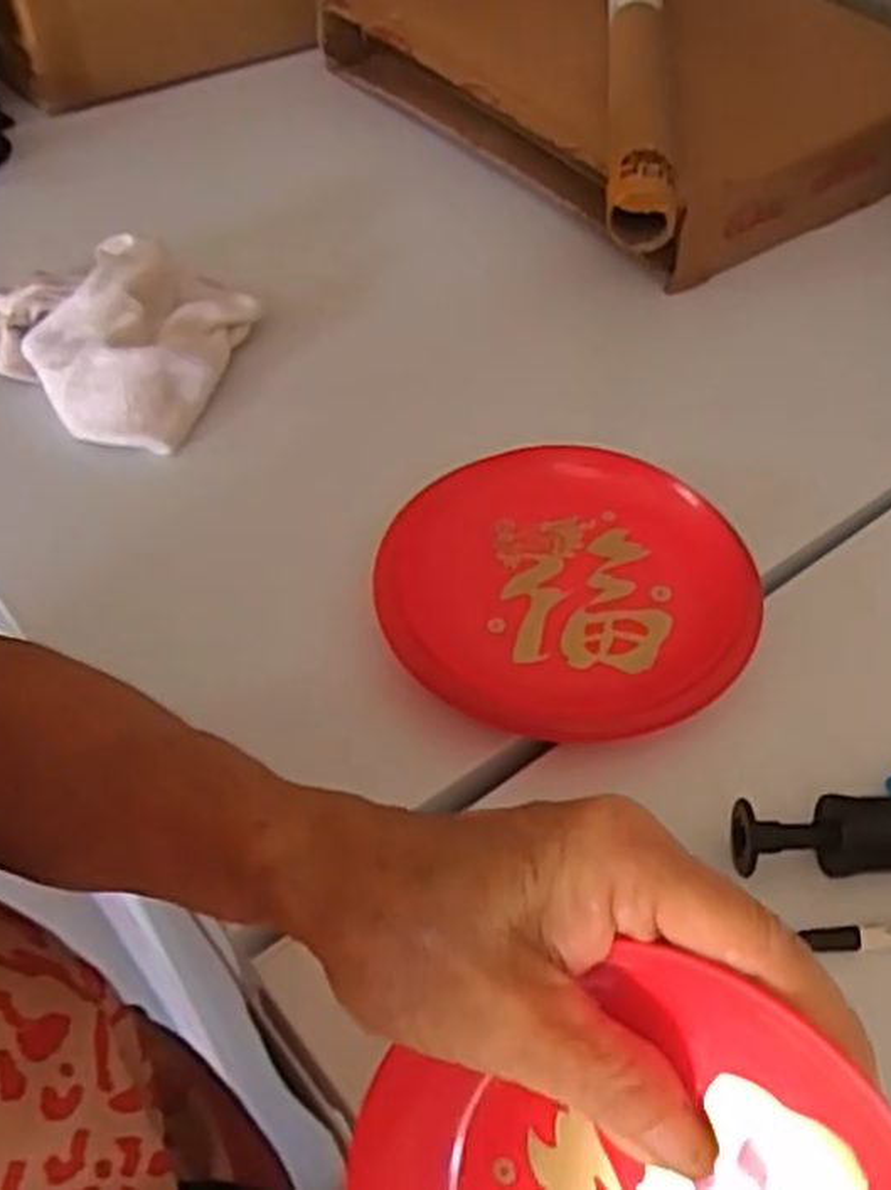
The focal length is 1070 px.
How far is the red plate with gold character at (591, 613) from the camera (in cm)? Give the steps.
Edge pixels: (372, 593), (764, 593)
Real size ≈ 17.4 cm
Size in the image = 764 - 372 = 392 px
Depth = focal length × real size / size in the image = 1070 × 17.4 / 392 = 47.5 cm
